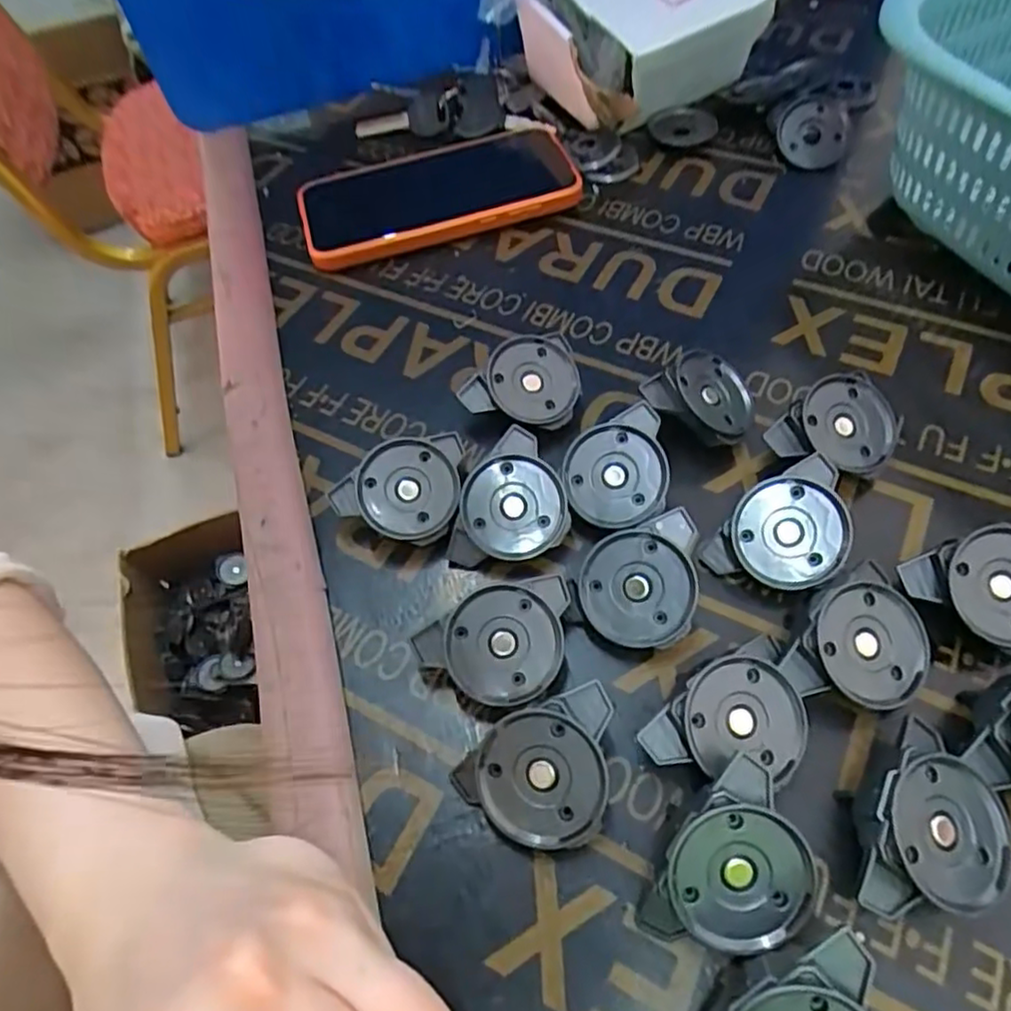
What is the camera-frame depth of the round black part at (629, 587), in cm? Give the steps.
Edge pixels: (661, 514), (661, 649)
Actual span across the view ~ 5.1 cm
Apparent span = 649 - 514 = 135 px
Focal length ~ 670 px
Distance from the camera = focal length * actual span / apparent span = 670 * 5.1 / 135 = 25.3 cm
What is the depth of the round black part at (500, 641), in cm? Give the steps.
Edge pixels: (411, 641), (564, 641)
Actual span across the view ~ 5.7 cm
Apparent span = 564 - 411 = 153 px
Distance from the camera = focal length * actual span / apparent span = 670 * 5.7 / 153 = 25.0 cm
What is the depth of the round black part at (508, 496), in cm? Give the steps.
Edge pixels: (511, 425), (510, 562)
Actual span across the view ~ 5.7 cm
Apparent span = sqrt((511 - 510)**2 + (562 - 425)**2) = 137 px
Distance from the camera = focal length * actual span / apparent span = 670 * 5.7 / 137 = 27.9 cm
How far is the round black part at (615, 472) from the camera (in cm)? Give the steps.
Edge pixels: (629, 406), (628, 527)
Actual span across the view ~ 5.1 cm
Apparent span = sqrt((629 - 628)**2 + (527 - 406)**2) = 121 px
Distance from the camera = focal length * actual span / apparent span = 670 * 5.1 / 121 = 28.2 cm
